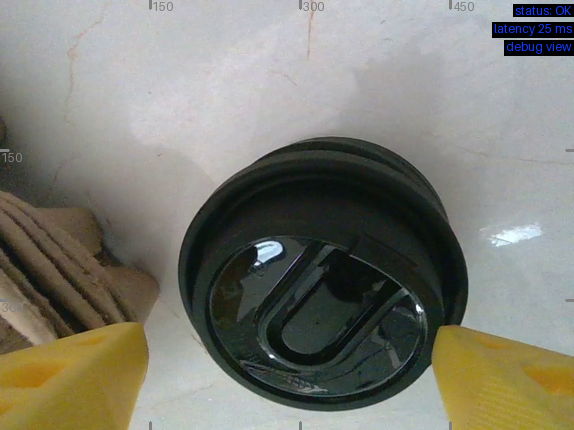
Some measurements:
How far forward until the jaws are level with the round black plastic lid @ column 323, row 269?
0.6 centimeters.
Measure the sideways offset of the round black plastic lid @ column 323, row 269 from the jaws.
0.8 centimeters right.
